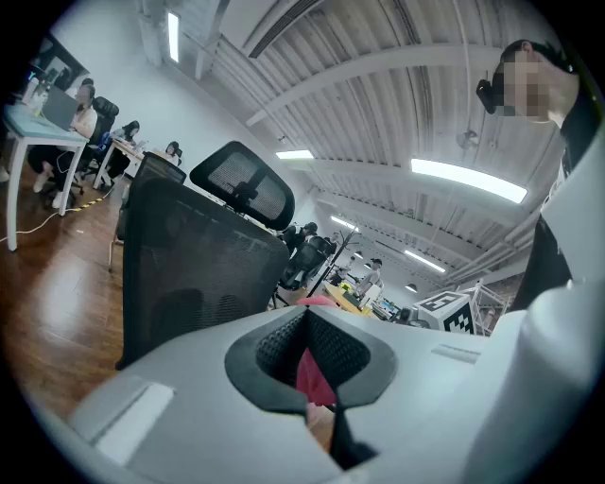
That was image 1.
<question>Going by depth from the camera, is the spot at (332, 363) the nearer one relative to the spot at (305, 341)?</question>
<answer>Yep.</answer>
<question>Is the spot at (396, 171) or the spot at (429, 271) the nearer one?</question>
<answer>The spot at (396, 171).</answer>
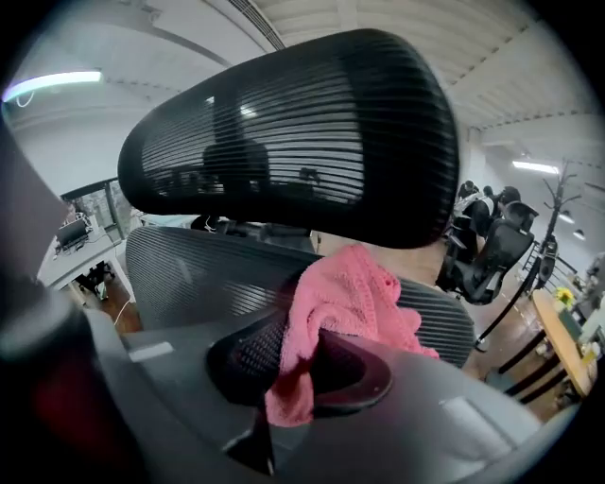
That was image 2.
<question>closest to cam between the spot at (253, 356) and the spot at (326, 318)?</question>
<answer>The spot at (253, 356).</answer>
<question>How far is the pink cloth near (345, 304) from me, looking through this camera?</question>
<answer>0.3 feet.</answer>
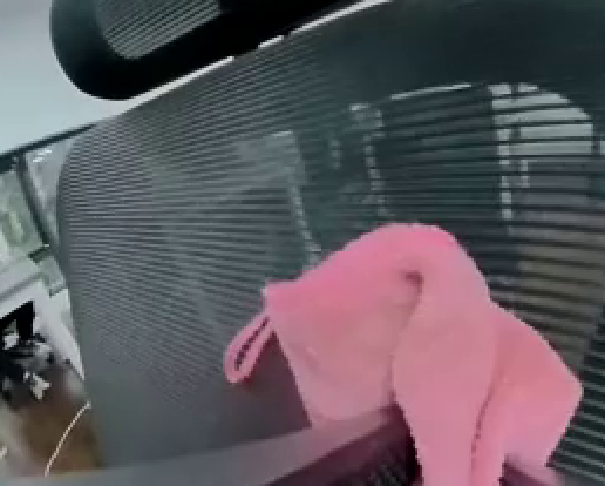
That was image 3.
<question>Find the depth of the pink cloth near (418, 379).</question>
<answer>0.3 feet.</answer>
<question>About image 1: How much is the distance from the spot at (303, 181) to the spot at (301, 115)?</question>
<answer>8.2 feet.</answer>
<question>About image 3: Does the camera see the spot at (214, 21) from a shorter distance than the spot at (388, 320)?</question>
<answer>Nope.</answer>
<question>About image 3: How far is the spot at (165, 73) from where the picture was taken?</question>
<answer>1.0 feet.</answer>
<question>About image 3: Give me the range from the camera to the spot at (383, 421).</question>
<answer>0.3 feet.</answer>
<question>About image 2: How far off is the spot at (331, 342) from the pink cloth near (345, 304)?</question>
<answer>0.1 feet.</answer>
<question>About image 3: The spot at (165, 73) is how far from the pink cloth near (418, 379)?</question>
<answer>1.0 feet.</answer>
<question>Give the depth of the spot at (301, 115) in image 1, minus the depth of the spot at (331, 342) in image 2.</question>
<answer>6.9 feet.</answer>
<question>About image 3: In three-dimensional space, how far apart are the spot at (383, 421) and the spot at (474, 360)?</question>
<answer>0.1 feet.</answer>
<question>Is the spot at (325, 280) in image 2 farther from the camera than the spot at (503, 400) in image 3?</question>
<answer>Yep.</answer>
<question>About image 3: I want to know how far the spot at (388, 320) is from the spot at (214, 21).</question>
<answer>0.8 feet.</answer>
